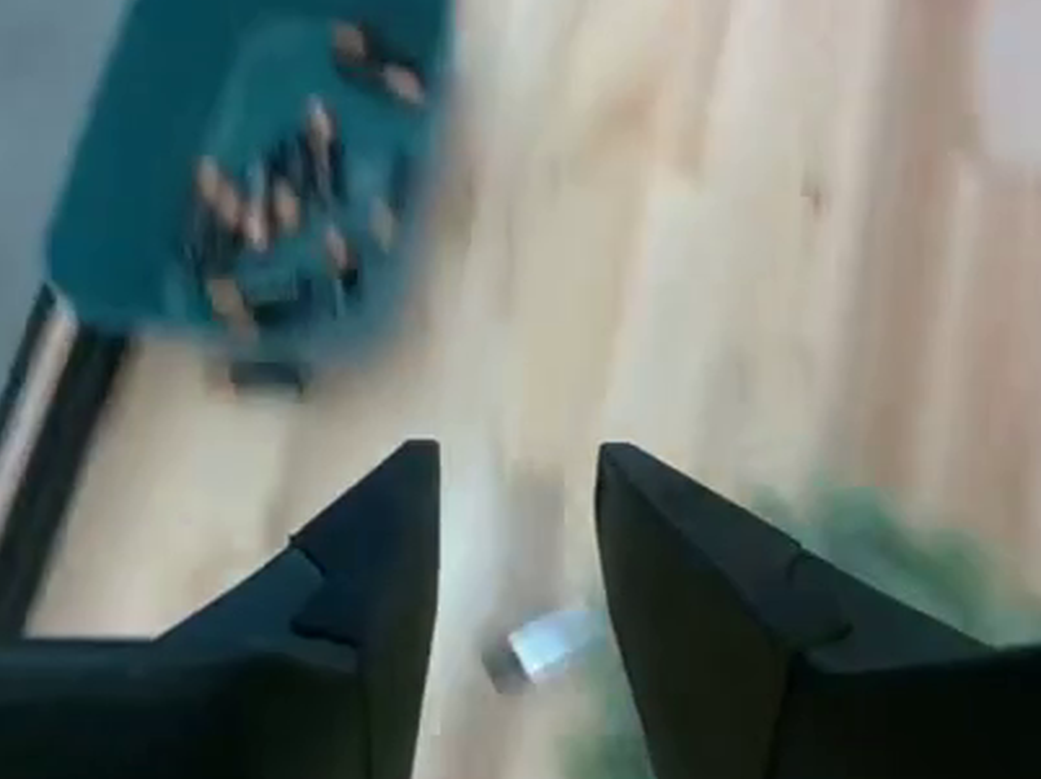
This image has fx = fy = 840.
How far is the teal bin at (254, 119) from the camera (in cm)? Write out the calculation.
True span ≈ 15.0 cm
Endpoints: (103, 81), (432, 164)
Apparent span = √((432 − 103)² + (164 − 81)²) = 339 px
Depth = focal length × true span / apparent span = 840 × 15.0 / 339 = 37.2 cm
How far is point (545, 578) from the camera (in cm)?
34.6
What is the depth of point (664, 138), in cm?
39.4
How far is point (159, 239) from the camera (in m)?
0.407
